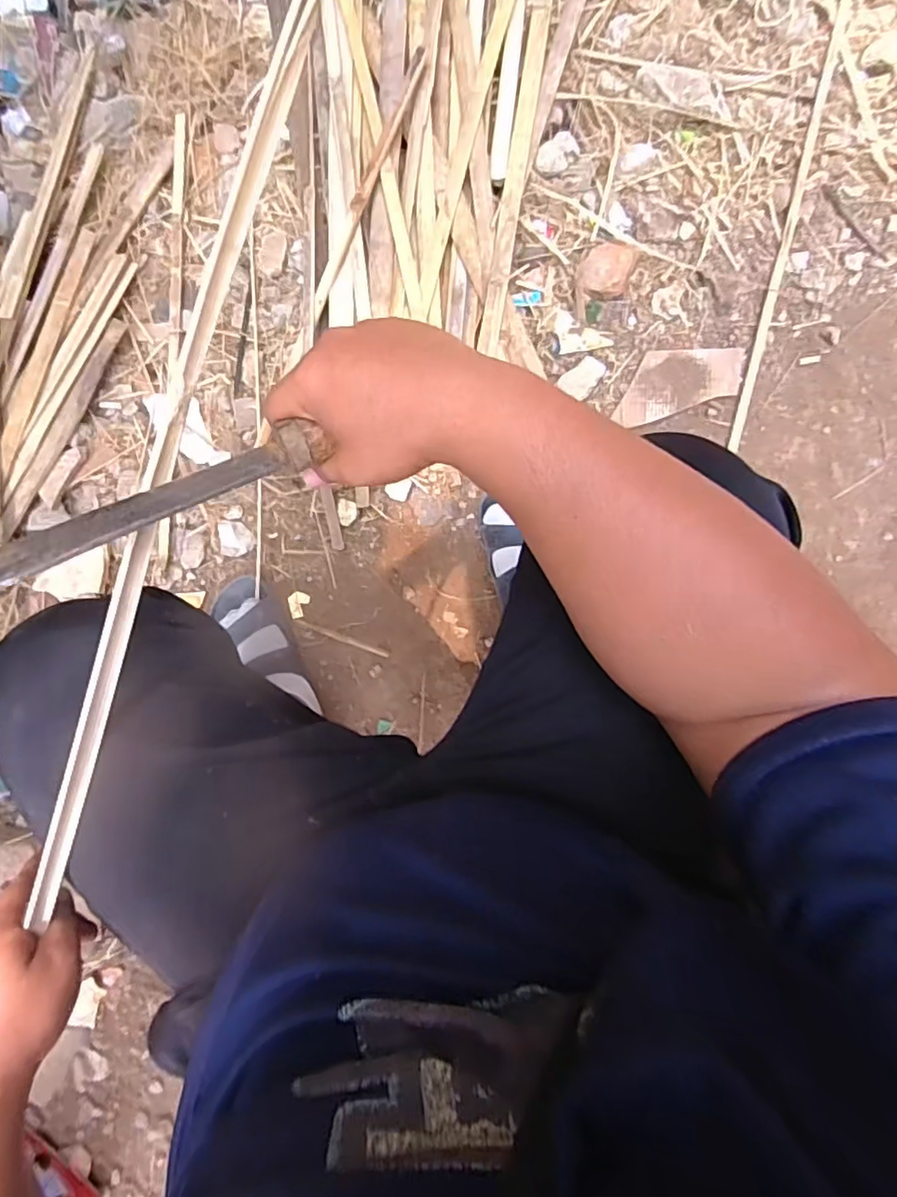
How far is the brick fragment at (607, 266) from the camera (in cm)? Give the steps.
Edges: (576, 270), (634, 270)
Actual size ≈ 7.6 cm
Apparent size = 634 − 576 = 58 px
Focal length ≈ 590 px
Depth = focal length × actual size ÷ apparent size = 590 × 7.6 ÷ 58 = 77.3 cm
